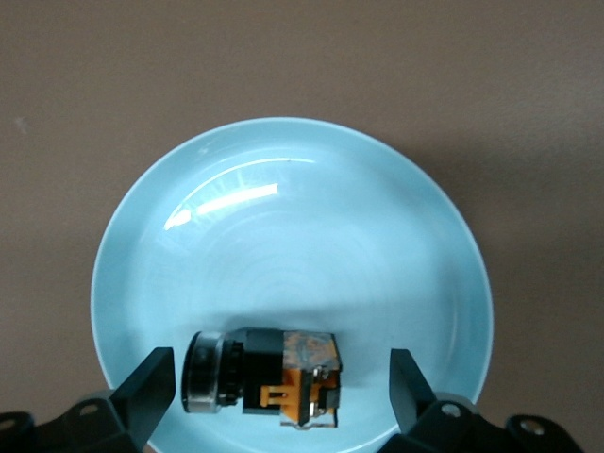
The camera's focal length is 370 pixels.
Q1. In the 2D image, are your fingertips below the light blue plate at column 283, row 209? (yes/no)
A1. Yes.

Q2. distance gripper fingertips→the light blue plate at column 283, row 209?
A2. The fingertips are 7.3 cm from the light blue plate at column 283, row 209.

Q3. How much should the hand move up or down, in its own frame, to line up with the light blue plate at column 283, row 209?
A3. The up/down offset of the light blue plate at column 283, row 209 from the tool axis, in the gripper frame, is 7.1 cm up.

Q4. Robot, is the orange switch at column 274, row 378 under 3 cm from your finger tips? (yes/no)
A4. yes

